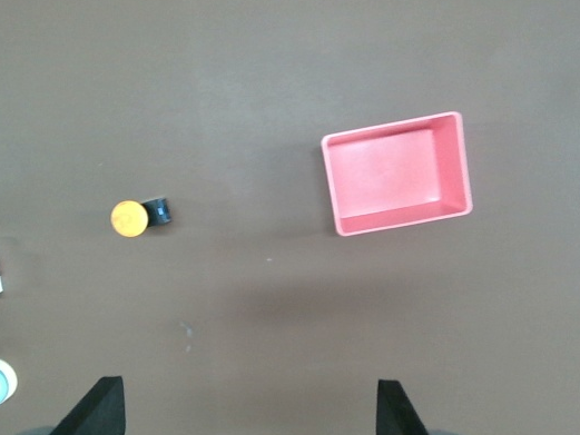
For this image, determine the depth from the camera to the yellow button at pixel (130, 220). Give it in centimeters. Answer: 46 centimeters
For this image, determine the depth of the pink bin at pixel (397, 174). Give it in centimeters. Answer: 52 centimeters
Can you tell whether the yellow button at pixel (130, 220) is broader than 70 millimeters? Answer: nope
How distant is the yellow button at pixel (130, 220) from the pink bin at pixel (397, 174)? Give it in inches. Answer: 12 inches
